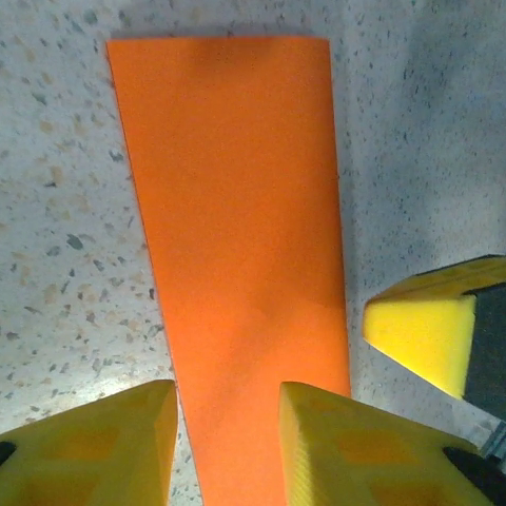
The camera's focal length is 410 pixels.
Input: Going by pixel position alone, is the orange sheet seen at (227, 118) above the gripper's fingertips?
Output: yes
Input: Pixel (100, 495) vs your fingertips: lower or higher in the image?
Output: lower
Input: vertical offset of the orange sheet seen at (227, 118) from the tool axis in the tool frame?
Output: up 2.0 in
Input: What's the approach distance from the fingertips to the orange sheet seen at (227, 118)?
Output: approximately 3.0 in
